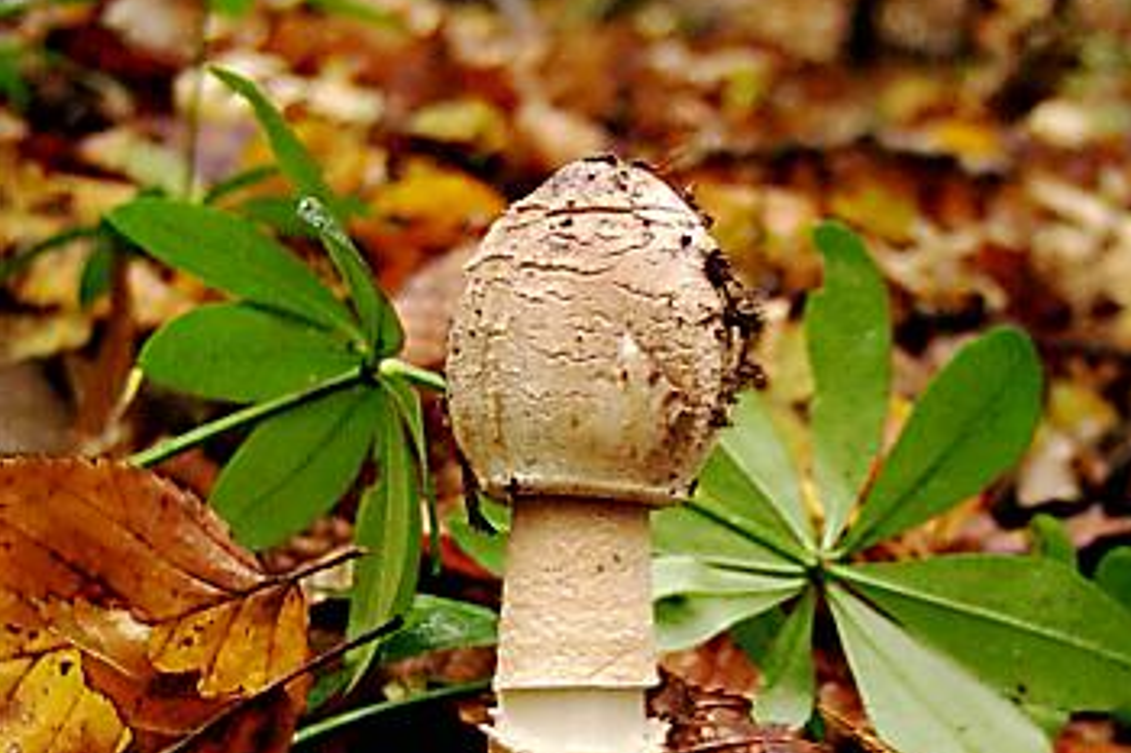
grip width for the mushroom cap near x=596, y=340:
3 cm
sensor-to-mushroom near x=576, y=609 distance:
30 cm
